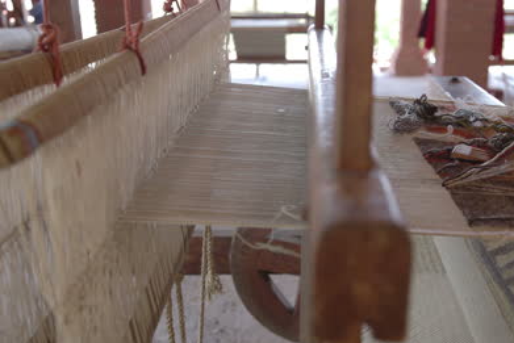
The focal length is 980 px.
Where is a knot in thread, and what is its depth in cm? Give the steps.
Location: (51, 49)
Edges: (46, 22), (59, 84)
Size in the image = √((59 − 46)² + (84 − 22)²) = 63 px
Real size ≈ 8.5 cm
Distance from the camera = focal length × real size / size in the image = 980 × 8.5 / 63 = 132.2 cm
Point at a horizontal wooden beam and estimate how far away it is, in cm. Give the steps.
Location: (224, 258)
Edges: (186, 254), (299, 264)
Size in the image = √((299 − 186)² + (264 − 254)²) = 113 px
Real size ≈ 25.6 cm
Distance from the camera = focal length × real size / size in the image = 980 × 25.6 / 113 = 222.0 cm
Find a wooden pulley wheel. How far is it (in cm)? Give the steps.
Location: (259, 280)
Edges: (250, 228), (285, 338)
Size in the image = √((285 − 250)² + (338 − 228)²) = 115 px
Real size ≈ 25.7 cm
Distance from the camera = focal length × real size / size in the image = 980 × 25.7 / 115 = 219.0 cm
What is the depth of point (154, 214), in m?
1.34
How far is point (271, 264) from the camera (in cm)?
217.2
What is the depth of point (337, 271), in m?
0.96
